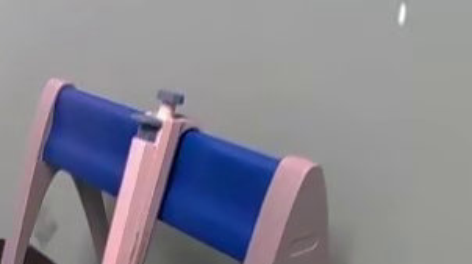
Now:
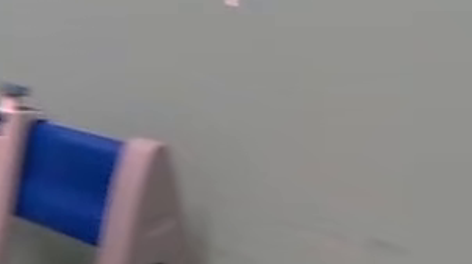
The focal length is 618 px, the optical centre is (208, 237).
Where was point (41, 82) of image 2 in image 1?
[191, 86]
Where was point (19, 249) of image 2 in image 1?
[154, 250]
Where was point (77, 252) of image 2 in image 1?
[210, 260]
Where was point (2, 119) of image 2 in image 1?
[158, 126]
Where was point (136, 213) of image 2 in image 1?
[284, 232]
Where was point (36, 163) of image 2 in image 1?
[185, 170]
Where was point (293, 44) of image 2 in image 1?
[466, 66]
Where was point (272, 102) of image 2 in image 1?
[436, 126]
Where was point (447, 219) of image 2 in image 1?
out of view
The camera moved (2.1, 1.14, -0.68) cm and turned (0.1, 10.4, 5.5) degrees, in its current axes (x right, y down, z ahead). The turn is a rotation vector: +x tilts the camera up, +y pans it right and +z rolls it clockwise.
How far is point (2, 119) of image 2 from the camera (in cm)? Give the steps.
In image 1: (158, 126)
Lens distortion: small
Without the rotation = (158, 126) rotated by (-0.1, -10.4, -5.5) degrees = (31, 134)
Parallax in x = 31 - 2 = 29 px
Pixels from centre = 31 - 208 = -177 px
Depth = (focal length · move right - pixels from centre · move ahead) / parallax = (618 · 2.1 - (-177) · (-0.68)) / 29 = (1297.8 - 120.36) / 29 = 1177.44 / 29 = 40.6 cm
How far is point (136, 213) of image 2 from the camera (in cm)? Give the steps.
In image 1: (284, 232)
Lens distortion: small
Without the rotation = (284, 232) rotated by (-0.1, -10.4, -5.5) degrees = (171, 231)
Parallax in x = 171 - 136 = 35 px
Pixels from centre = 171 - 208 = -37 px
Depth = (focal length · move right - pixels from centre · move ahead) / parallax = (618 · 2.1 - (-37) · (-0.68)) / 35 = (1297.8 - 25.16) / 35 = 1272.64 / 35 = 36.4 cm
